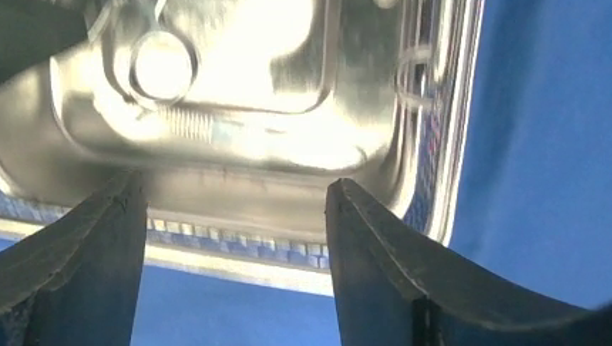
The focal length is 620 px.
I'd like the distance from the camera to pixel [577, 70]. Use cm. 22.3 centimetres
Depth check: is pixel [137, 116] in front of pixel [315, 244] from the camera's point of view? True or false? false
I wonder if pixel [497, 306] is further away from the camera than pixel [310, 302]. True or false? false
